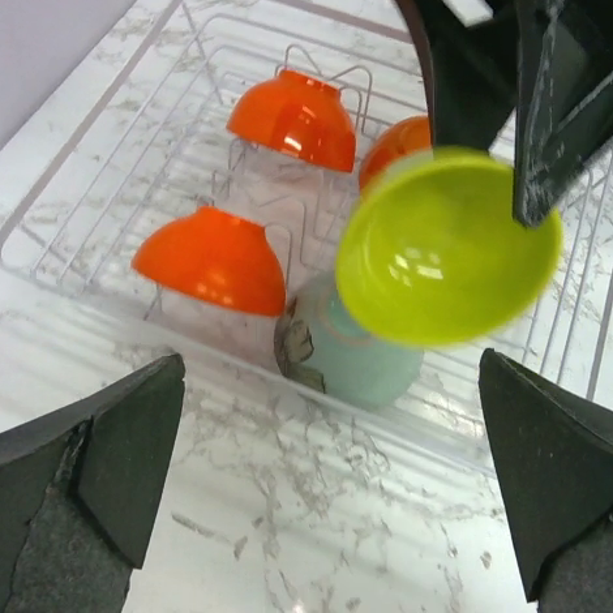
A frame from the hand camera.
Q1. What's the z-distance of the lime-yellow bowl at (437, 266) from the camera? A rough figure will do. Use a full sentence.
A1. Measured from the camera, the lime-yellow bowl at (437, 266) is 27 cm away.

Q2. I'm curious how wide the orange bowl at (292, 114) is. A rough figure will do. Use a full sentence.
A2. The estimated width of the orange bowl at (292, 114) is 9 cm.

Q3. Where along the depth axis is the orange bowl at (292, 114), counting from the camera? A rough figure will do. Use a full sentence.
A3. The estimated depth of the orange bowl at (292, 114) from the camera is 38 cm.

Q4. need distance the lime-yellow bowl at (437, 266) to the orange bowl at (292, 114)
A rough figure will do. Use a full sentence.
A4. Taking depth into account, the lime-yellow bowl at (437, 266) and the orange bowl at (292, 114) are 19 cm apart.

